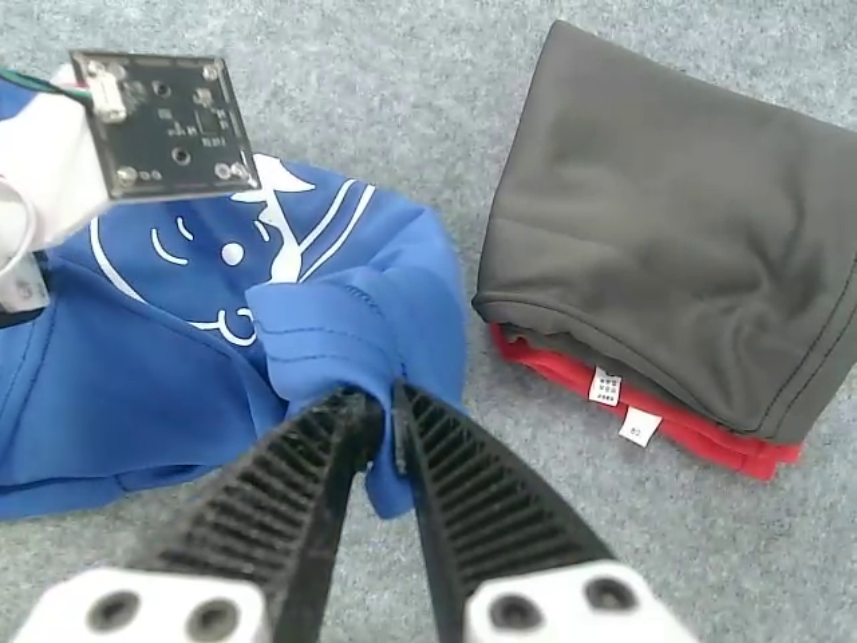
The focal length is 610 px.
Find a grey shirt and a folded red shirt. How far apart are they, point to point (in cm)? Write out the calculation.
Grey shirt: at (668, 253), depth: about 26.1 cm
Folded red shirt: at (698, 429), depth: about 28.0 cm
Gap across the image: about 8.1 cm
Depth gap = 28.0 - 26.1 = 1.9 cm
Straight-line distance = sqrt(gap across the image^2 + depth gap^2) = sqrt(8.1^2 + 1.9^2) = 8.3 cm
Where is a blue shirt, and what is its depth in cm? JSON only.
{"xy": [133, 374], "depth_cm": 24.4}
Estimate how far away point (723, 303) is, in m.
0.261
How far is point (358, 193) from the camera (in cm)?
25.2
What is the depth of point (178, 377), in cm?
24.6
